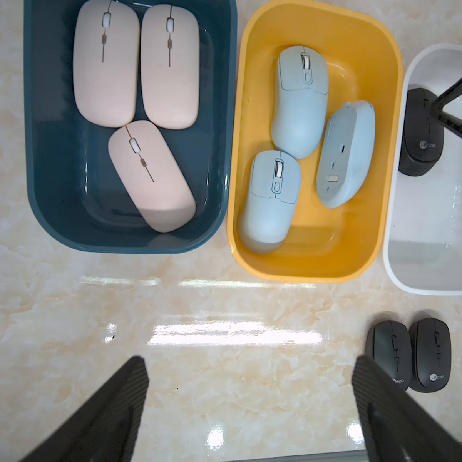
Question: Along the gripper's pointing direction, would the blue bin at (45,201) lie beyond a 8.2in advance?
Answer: nope

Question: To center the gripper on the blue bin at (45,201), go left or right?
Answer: left

